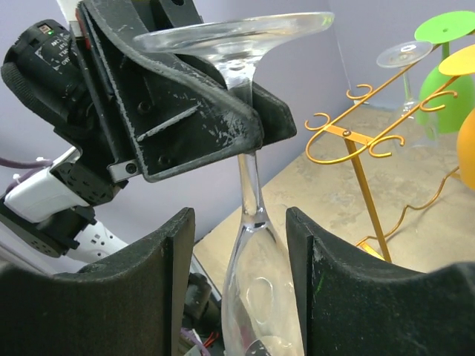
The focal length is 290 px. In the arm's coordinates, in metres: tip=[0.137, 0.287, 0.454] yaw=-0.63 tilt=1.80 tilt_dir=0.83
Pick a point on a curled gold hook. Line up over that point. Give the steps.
Curled gold hook: pixel (380, 140)
Going straight down, the gripper lands at: (240, 212)
Error right in the picture ≈ 0.112 m
Error up in the picture ≈ 0.159 m
Picture right, in the arm's axes = (cos(yaw), sin(yaw)) = (cos(-0.63), sin(-0.63)) = (0.808, -0.589)
Picture up, in the arm's axes = (-sin(yaw), cos(yaw)) = (0.589, 0.808)
Move = error right × picture right + error up × picture up = 0.112 × (0.808, -0.589) + 0.159 × (0.589, 0.808) = (0.184, 0.063) m
New position = tip + move = (0.137, 0.287) + (0.184, 0.063) = (0.321, 0.350) m
Distance to move = √(0.184² + 0.063²) = 0.194 m
Lined up already (within 0.02 m)? 0.194 ≥ 0.02, so no
